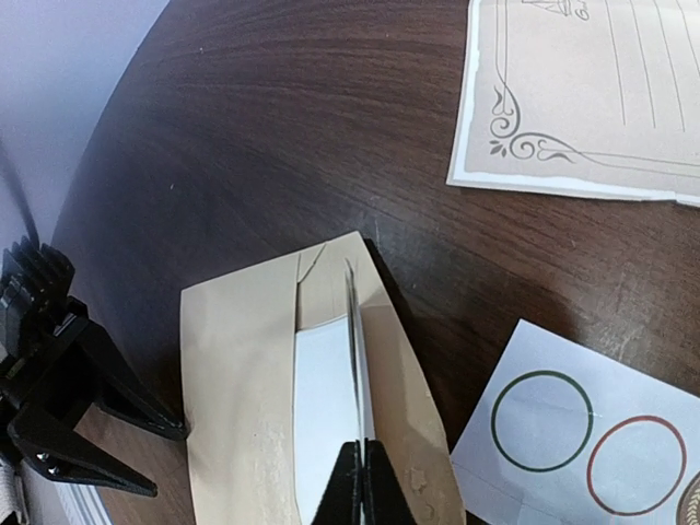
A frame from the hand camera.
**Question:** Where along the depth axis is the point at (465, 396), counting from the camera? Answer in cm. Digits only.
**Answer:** 11

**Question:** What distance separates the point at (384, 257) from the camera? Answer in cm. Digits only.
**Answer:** 14

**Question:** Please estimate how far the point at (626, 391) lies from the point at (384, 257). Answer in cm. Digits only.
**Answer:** 10

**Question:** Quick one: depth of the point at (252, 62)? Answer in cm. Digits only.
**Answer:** 23

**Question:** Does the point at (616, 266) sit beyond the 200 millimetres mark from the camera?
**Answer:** no

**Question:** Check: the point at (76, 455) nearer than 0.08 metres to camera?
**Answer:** no

